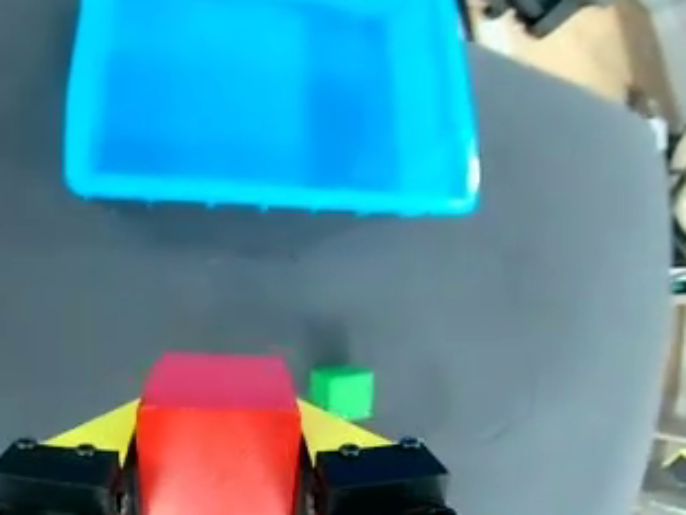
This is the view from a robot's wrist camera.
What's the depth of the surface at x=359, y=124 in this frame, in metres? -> 0.318 m
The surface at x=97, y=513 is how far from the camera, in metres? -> 0.064 m
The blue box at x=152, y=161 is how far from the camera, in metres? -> 0.252 m
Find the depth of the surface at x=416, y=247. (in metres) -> 0.343 m
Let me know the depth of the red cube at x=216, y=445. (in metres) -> 0.093 m
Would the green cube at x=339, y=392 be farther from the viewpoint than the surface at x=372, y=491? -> yes
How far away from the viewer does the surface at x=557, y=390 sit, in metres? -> 0.440 m
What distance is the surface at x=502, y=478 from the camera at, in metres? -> 0.404 m
